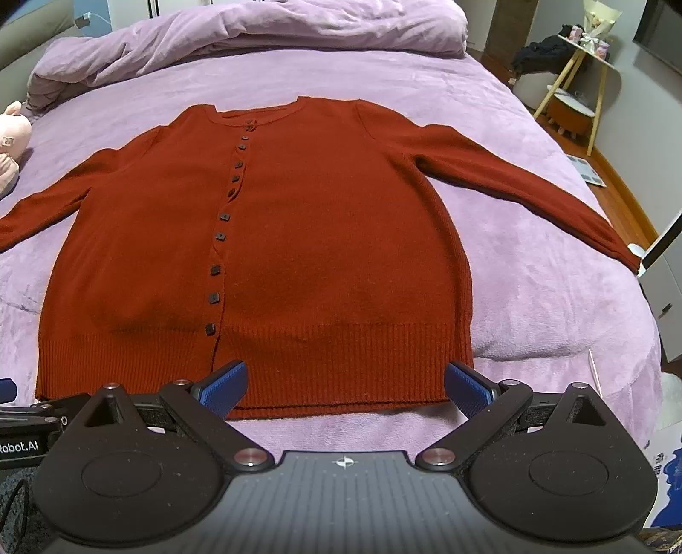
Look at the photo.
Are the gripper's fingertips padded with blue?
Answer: Yes, the gripper's fingertips have blue pads.
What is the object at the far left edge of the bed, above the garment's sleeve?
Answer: It is a pale pink plush toy.
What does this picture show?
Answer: A rust-red buttoned cardigan is spread out on a bed with lilac bedding, with a robotic gripper in the foreground.
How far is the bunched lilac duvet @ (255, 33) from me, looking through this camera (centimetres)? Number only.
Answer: 67.6
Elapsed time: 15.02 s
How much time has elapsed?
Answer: The elapsed time is 15.02 s.
